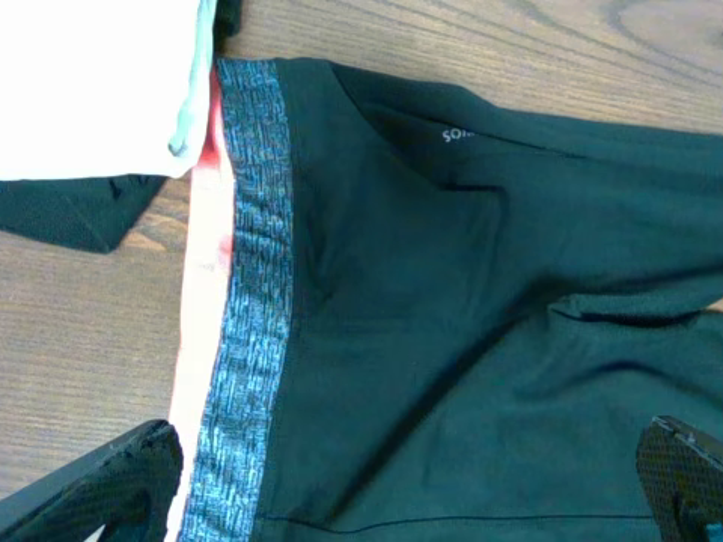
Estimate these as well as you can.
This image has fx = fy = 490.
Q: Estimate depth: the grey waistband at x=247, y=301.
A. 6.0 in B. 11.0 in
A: B. 11.0 in
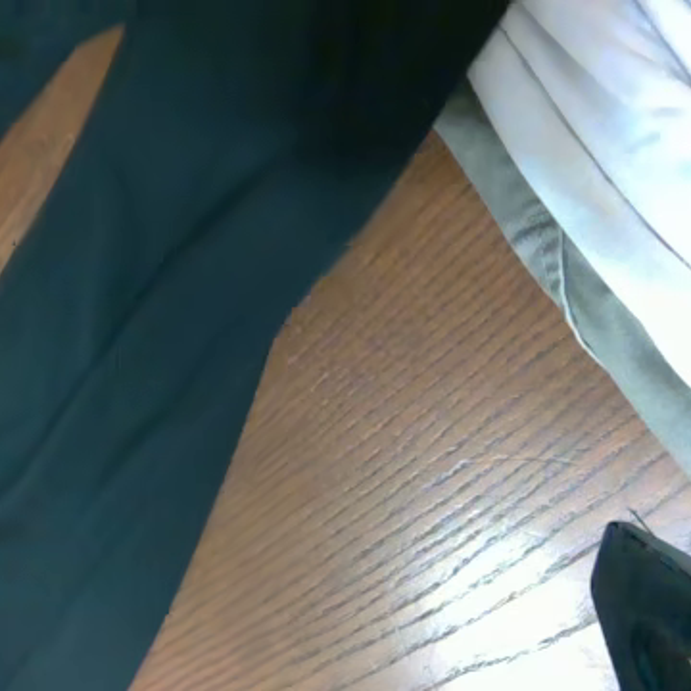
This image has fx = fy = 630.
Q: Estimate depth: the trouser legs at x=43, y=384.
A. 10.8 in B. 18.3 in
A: A. 10.8 in
